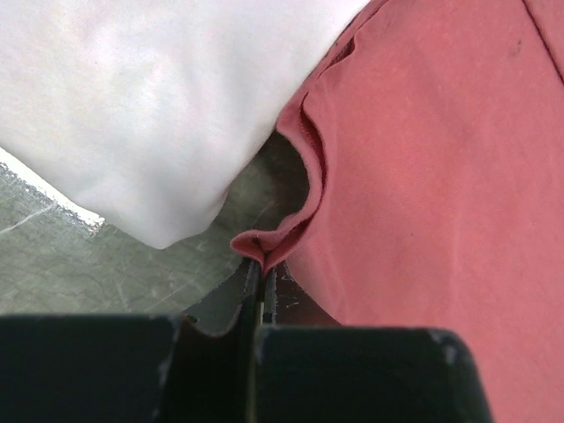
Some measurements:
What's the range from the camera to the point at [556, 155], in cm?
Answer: roughly 26 cm
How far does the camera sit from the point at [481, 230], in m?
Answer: roughly 0.25 m
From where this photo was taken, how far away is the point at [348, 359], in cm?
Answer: roughly 3 cm
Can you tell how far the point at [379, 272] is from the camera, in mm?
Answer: roughly 230 mm
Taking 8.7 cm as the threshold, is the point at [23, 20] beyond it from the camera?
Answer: yes
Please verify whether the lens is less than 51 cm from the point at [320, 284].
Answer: yes
